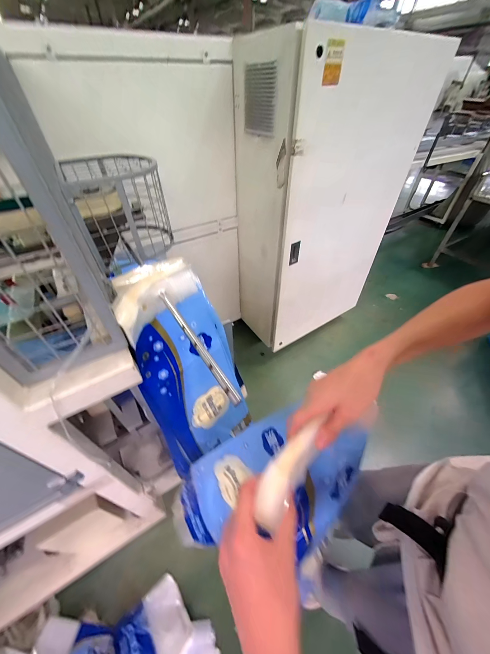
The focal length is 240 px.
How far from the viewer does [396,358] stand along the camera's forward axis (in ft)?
0.996

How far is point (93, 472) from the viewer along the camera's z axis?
1.871 feet

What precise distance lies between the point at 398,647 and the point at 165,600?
0.978m

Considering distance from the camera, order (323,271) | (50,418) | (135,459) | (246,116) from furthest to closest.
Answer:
(323,271)
(246,116)
(135,459)
(50,418)

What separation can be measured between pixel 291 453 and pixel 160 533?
115.3 cm

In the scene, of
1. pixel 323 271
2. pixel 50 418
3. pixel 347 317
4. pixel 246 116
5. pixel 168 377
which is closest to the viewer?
pixel 50 418

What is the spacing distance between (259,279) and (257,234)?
1.230 feet

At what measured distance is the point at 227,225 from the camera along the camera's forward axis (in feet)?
4.402

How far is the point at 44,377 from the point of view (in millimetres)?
414

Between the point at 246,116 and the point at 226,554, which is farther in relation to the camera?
the point at 246,116

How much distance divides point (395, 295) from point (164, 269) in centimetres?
218.9

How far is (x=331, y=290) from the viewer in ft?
5.757

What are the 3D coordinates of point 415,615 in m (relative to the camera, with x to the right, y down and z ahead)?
(0.214, 0.360, 0.304)

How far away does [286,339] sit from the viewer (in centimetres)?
164.4

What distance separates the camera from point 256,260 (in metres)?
1.579

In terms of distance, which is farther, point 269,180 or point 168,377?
point 269,180

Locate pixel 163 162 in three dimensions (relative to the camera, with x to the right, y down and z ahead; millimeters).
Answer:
(-368, -745, 1100)

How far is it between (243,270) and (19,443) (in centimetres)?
141.3

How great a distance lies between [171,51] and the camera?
0.906 m

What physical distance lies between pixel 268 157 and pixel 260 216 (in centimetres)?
30.9

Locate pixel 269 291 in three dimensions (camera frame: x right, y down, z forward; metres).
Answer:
(0.182, -0.261, 1.778)

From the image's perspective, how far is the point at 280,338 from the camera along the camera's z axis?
1647 millimetres

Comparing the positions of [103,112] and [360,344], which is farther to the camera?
[360,344]
